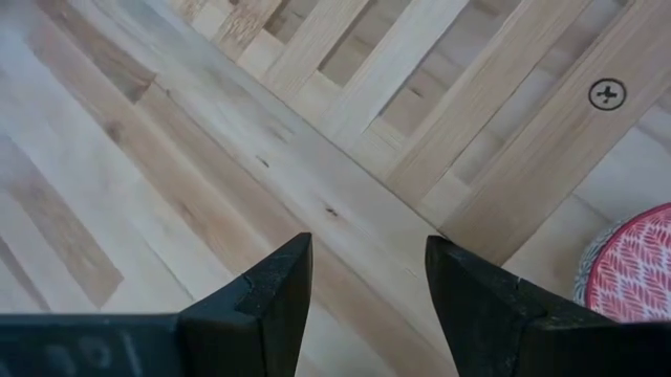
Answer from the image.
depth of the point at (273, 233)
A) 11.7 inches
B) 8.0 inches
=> A
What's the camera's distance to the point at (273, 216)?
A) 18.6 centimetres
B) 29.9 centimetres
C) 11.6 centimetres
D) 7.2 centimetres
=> B
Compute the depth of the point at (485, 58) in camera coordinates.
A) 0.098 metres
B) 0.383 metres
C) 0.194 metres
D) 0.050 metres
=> A
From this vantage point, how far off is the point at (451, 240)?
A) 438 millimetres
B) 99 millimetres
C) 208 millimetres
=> B
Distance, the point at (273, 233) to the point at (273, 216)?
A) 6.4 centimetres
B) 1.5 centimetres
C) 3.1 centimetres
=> B
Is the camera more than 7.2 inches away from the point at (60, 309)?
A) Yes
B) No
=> A
